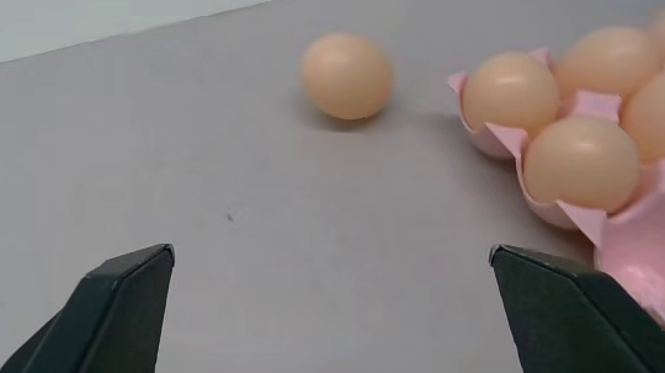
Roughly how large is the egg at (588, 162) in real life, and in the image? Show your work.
True size ~ 3.9 cm
Opposite edges: (526, 154), (639, 170)
Size in pixels = sqrt((639 - 526)**2 + (170 - 154)**2) = 114 px
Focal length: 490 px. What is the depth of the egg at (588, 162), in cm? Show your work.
Distance from the camera = focal length * true size / size in pixels = 490 * 3.9 / 114 = 16.8 cm
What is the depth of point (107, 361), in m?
0.067
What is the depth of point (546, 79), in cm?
19.7
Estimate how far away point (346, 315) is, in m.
0.176
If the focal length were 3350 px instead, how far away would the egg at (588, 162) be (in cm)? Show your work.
Distance from the camera = focal length * true size / size in pixels = 3350 * 3.9 / 114 = 114.6 cm
